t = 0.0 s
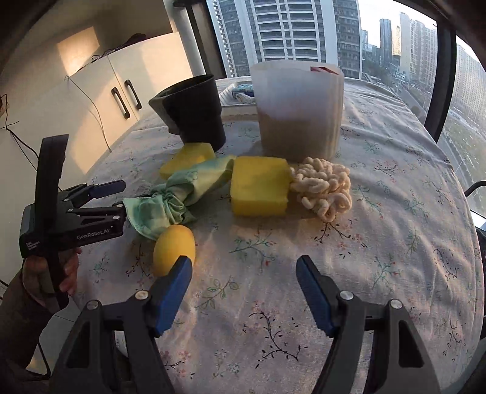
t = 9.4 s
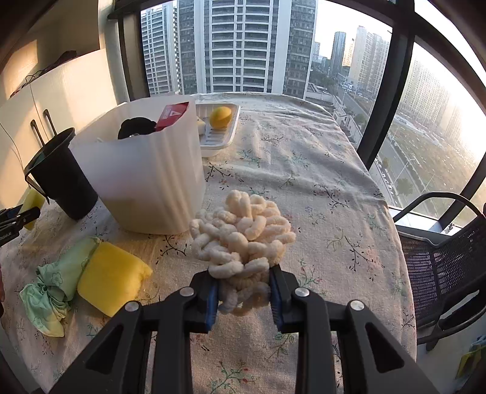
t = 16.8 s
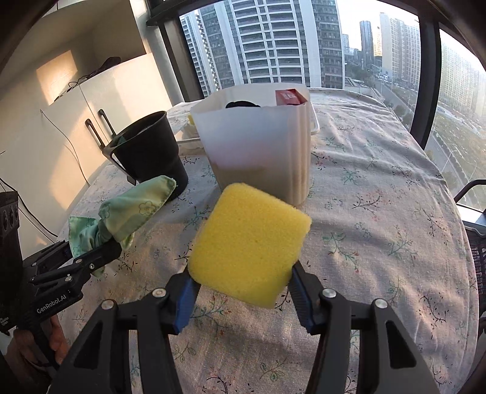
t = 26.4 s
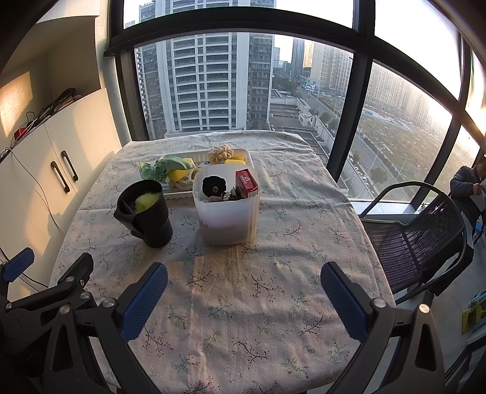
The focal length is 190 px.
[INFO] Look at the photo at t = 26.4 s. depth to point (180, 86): 759 millimeters
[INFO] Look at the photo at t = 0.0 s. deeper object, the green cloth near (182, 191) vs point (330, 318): the green cloth near (182, 191)
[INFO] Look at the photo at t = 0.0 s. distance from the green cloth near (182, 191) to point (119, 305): 130 millimeters
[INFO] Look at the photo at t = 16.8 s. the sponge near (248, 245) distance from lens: 102 millimeters
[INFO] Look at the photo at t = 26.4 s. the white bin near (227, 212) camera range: 283 millimeters
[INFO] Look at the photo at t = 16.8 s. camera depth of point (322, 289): 81 millimeters
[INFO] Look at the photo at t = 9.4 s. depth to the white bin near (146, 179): 127 millimeters
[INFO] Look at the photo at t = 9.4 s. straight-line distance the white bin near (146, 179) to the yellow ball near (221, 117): 248 millimeters
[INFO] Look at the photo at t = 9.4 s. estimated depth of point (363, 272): 166 millimeters
